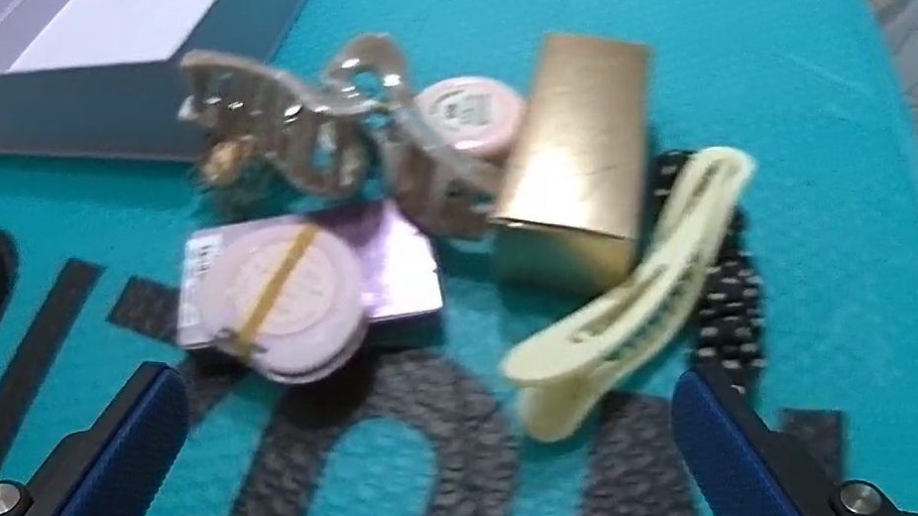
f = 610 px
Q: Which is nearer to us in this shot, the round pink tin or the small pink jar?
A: The round pink tin
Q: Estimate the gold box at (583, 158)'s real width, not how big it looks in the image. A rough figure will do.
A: Approx. 4cm
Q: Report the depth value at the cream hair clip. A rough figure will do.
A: Approx. 18cm
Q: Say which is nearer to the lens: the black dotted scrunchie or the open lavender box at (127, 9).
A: The black dotted scrunchie
